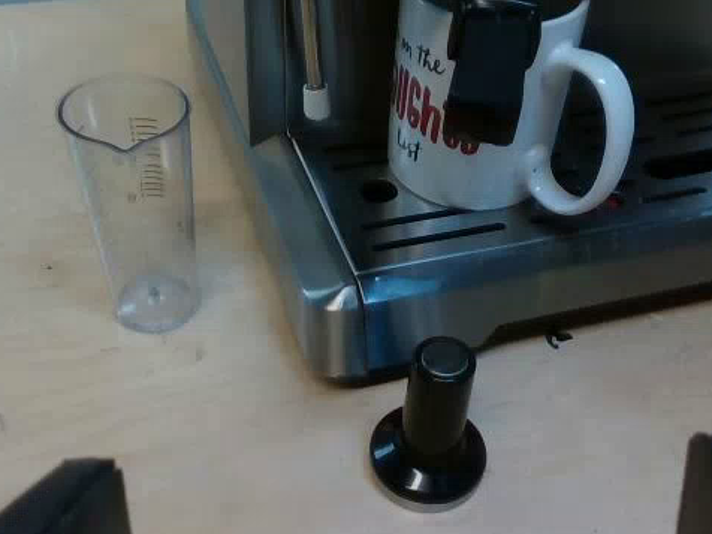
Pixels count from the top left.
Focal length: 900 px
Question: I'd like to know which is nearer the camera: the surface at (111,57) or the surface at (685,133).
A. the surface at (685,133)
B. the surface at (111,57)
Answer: A

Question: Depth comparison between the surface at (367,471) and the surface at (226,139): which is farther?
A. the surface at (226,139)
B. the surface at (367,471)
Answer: A

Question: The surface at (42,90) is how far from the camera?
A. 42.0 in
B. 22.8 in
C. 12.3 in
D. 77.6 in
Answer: B

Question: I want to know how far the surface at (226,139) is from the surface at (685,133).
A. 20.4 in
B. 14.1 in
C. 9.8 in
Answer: C

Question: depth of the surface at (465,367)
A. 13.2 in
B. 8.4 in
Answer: A

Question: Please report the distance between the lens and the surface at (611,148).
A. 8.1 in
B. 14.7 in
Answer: B

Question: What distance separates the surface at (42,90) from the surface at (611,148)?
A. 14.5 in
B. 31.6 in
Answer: A

